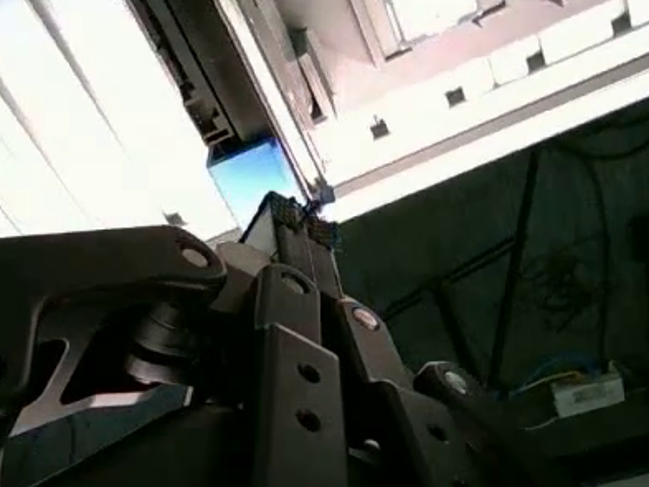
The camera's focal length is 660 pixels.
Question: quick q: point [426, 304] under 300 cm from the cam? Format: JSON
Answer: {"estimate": true}

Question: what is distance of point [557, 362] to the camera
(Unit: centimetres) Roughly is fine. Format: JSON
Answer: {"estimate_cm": 150}

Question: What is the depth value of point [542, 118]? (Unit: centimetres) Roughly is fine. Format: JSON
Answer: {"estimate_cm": 34}

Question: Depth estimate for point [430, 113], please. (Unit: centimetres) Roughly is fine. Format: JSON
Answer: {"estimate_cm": 34}

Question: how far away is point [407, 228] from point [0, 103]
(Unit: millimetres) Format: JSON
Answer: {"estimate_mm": 1029}

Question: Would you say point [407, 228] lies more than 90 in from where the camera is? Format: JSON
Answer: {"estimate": false}

